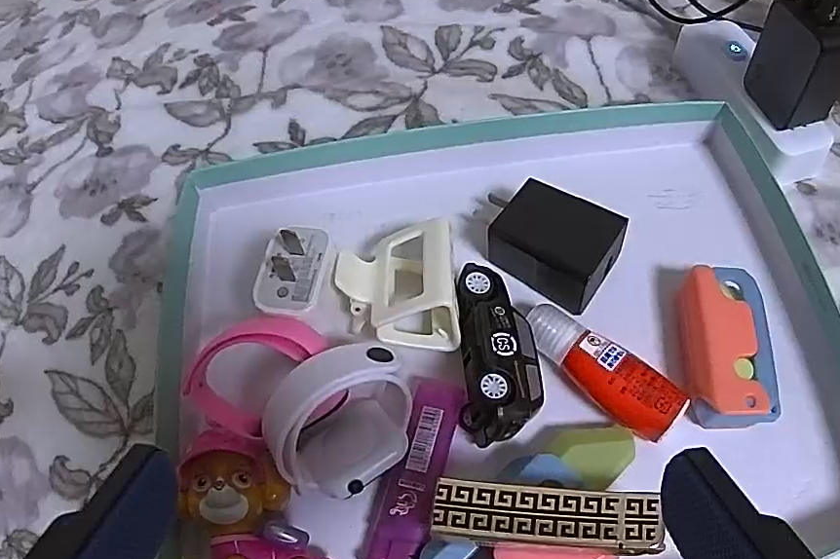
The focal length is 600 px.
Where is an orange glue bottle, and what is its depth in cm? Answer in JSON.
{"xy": [617, 378], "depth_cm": 22.1}
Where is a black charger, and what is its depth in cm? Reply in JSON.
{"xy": [557, 242], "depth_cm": 24.8}
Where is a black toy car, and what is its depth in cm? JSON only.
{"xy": [498, 357], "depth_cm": 21.8}
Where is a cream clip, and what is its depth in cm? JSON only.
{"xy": [404, 295], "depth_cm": 23.8}
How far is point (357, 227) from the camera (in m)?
0.29
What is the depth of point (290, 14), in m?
0.40
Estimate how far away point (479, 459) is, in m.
0.23
